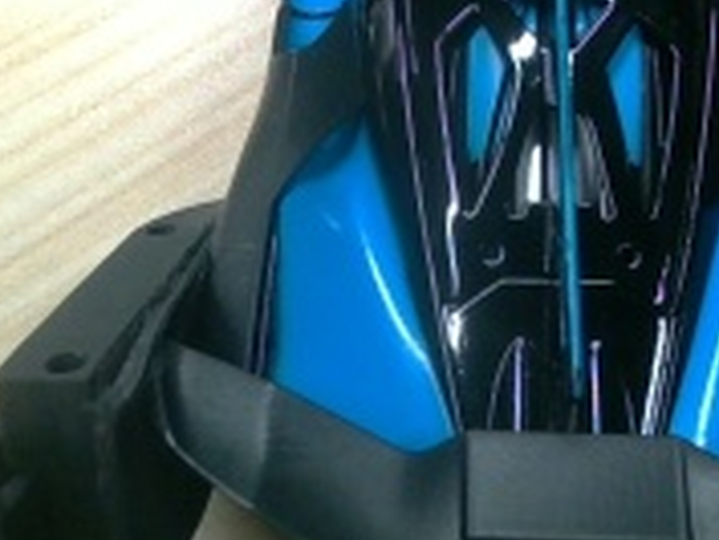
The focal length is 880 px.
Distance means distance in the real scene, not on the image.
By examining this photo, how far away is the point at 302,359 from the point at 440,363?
1.1 centimetres

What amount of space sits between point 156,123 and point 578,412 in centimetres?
8.0

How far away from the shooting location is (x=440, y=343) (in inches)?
2.84

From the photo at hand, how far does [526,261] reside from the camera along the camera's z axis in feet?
0.239

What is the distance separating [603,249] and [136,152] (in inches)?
2.92

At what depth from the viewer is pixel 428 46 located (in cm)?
8.1

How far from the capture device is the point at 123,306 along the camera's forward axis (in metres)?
0.073

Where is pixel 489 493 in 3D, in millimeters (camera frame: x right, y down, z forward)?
(9, 16, 63)

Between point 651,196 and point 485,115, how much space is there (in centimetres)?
1.6

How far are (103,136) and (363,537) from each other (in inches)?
3.25

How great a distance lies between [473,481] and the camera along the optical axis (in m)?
0.063

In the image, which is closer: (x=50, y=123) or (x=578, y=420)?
(x=578, y=420)

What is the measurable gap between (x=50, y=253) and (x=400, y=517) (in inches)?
2.88

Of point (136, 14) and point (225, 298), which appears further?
point (136, 14)

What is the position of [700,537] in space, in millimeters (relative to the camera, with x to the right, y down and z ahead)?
(24, 19, 60)

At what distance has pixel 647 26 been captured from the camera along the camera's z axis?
79 mm

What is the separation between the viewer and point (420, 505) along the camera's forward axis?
63 millimetres

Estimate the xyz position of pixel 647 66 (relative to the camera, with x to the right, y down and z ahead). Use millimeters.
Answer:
(27, -19, 78)

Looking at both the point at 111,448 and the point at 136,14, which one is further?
the point at 136,14

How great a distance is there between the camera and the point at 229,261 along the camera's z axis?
76mm

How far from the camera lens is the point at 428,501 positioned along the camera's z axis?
6.3 centimetres
